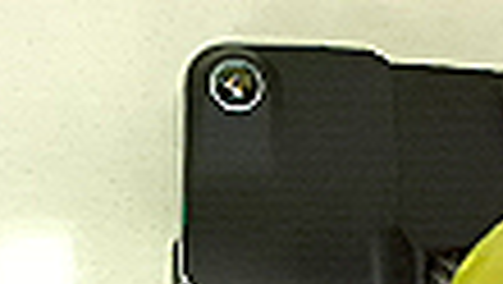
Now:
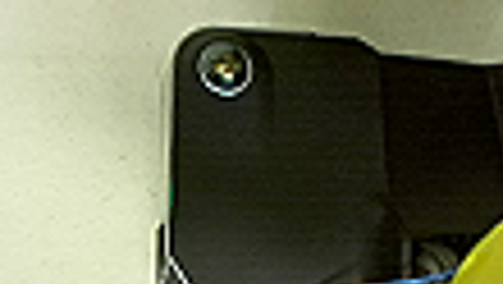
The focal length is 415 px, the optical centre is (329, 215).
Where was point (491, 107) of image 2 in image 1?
out of view
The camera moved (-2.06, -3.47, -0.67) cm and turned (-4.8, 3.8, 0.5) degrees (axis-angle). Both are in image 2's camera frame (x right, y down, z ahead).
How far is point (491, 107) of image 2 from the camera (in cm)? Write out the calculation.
Match in image 1: out of view, so can't triangulate
Estimated depth ≈ 55.8 cm
